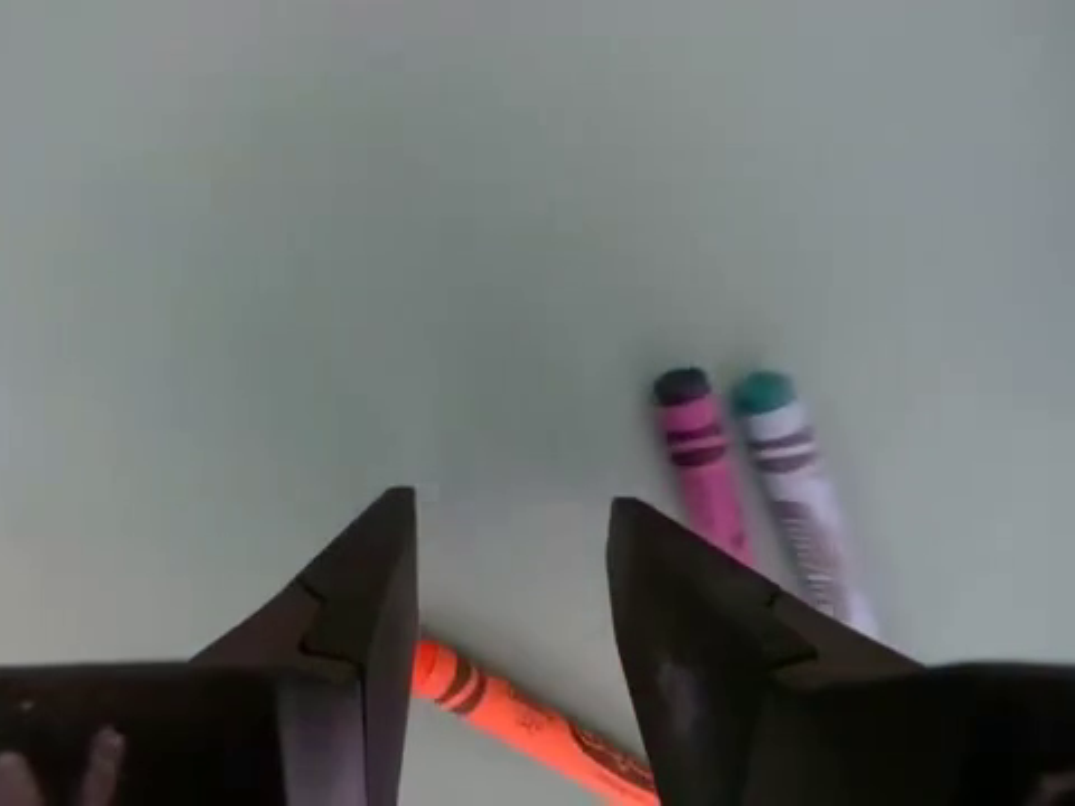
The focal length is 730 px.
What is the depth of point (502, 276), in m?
0.114
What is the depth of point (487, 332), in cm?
11.7
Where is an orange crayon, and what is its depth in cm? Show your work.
Location: (511, 717)
Edge pixels: (521, 751), (547, 704)
Size in pixels = √((547 - 521)² + (751 - 704)²) = 54 px
True size ≈ 1.0 cm
Distance from the camera = focal length × true size / size in pixels = 730 × 1.0 / 54 = 13.5 cm
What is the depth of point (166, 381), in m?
0.114
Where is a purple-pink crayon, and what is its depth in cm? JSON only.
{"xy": [704, 457], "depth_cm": 12.5}
